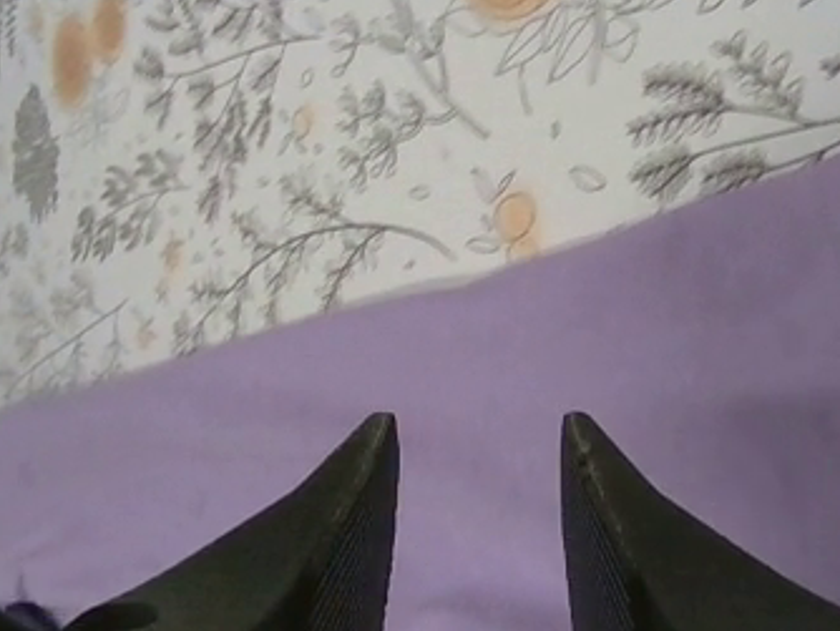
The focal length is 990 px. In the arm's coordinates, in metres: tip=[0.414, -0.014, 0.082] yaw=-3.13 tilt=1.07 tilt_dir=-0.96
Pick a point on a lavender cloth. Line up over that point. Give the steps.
Lavender cloth: at (790, 343)
Going straight down, the gripper lands at: (731, 386)
Error right in the picture ≈ 0.013 m
Error up in the picture ≈ 0.010 m
Picture right, in the arm's axes = (cos(yaw), sin(yaw)) = (cos(-3.13), sin(-3.13)) = (-1.000, -0.012)
Picture up, in the arm's axes = (-sin(yaw), cos(yaw)) = (0.012, -1.000)
Move = error right × picture right + error up × picture up = 0.013 × (-1.000, -0.012) + 0.010 × (0.012, -1.000) = (-0.013, -0.010) m
New position = tip + move = (0.414, -0.014) + (-0.013, -0.010) = (0.401, -0.024) m
Length of the move = √((-0.013)² + (-0.010)²) = 0.016 m
Lined up before moving (within 0.02 m)? 0.016 < 0.02, so yes
